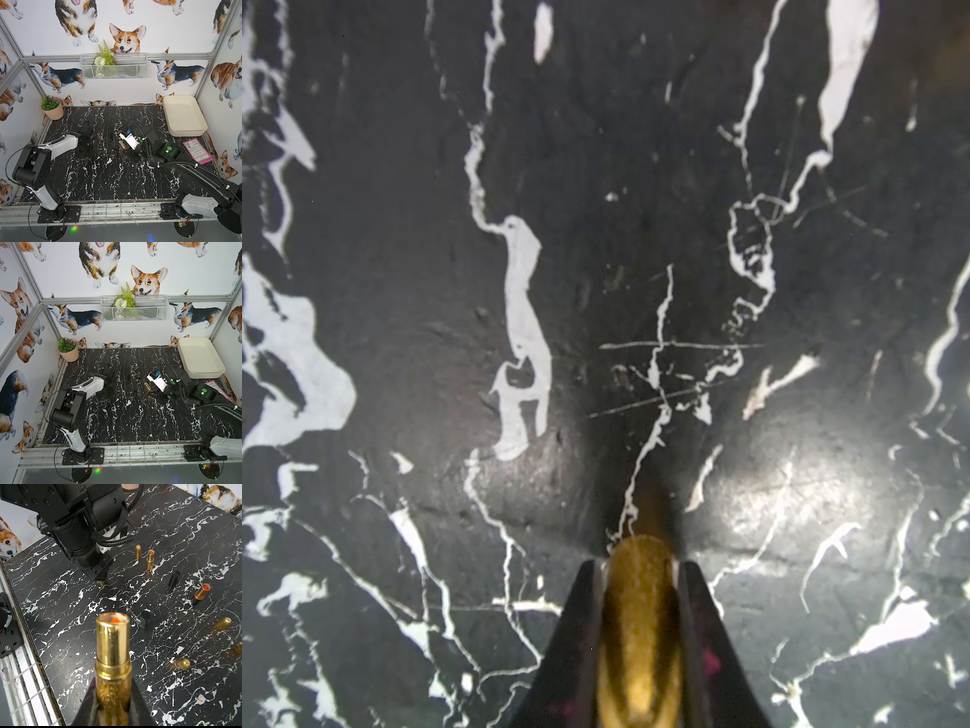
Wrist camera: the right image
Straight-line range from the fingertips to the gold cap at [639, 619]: 0.7 in.
